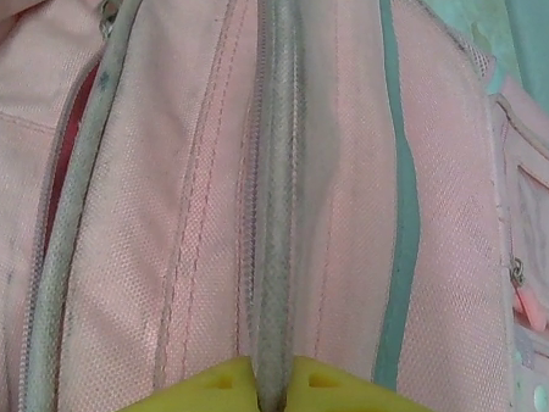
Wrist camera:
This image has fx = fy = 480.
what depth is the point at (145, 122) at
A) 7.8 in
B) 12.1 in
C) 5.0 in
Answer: C) 5.0 in
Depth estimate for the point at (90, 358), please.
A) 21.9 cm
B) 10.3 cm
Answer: B) 10.3 cm
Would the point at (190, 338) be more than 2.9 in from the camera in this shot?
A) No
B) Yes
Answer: B) Yes
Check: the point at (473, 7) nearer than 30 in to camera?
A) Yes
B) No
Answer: A) Yes
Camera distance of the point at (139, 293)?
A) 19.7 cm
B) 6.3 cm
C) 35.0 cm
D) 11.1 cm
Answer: D) 11.1 cm
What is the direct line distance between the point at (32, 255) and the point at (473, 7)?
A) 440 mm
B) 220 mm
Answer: A) 440 mm
